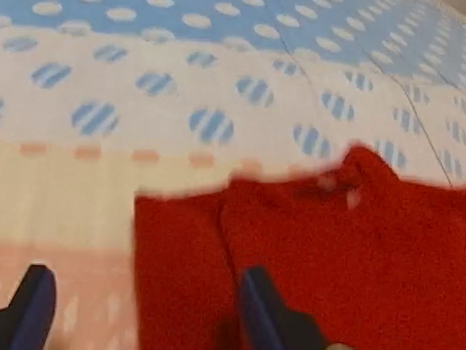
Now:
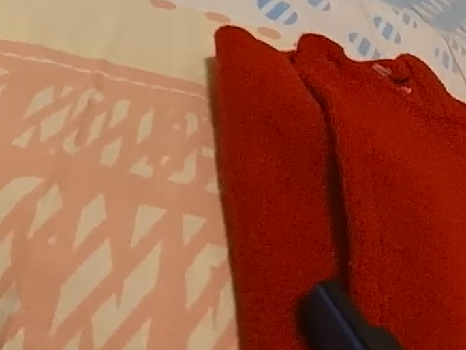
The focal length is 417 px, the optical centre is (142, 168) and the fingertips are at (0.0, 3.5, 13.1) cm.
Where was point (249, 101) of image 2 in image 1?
[167, 275]
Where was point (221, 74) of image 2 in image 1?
[139, 246]
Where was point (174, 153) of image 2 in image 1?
[98, 342]
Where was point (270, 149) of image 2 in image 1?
[189, 324]
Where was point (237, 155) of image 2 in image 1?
[154, 337]
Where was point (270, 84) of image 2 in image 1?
[189, 250]
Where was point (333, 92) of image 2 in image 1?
[262, 242]
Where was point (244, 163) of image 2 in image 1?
[161, 345]
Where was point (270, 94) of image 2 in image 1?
[189, 261]
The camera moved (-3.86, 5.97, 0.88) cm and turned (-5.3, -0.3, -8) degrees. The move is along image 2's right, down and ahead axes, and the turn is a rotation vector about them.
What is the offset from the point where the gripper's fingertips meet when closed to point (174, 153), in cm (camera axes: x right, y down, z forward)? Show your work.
In image 1: (98, 342)
Lens distortion: too large to triangulate
Depth ≈ 15.6 cm
Right of the camera = (x - centre x) × depth / focal length = (174 - 142) × 15.6 / 417 = 1.2 cm
Down from the camera = (y - centre y) × depth / focal length = (153 - 168) × 15.6 / 417 = -0.6 cm
Offset = (right, down, depth) - fingertips = (1.2, -0.6, 15.6) - (0.0, 3.5, 13.1) = (1.2, -4.1, 2.5) cm
Between the fingers? no
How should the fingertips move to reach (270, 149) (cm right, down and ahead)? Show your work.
In image 1: (189, 324)
Lens distortion: too large to triangulate
Depth ≈ 14.7 cm
Right of the camera ≈ 4.7 cm
Down from the camera ≈ -0.7 cm
Offset = (right, down, depth) - fingertips = (4.7, -0.7, 14.7) - (0.0, 3.5, 13.1) = (4.7, -4.2, 1.6) cm
Between the fingers? no
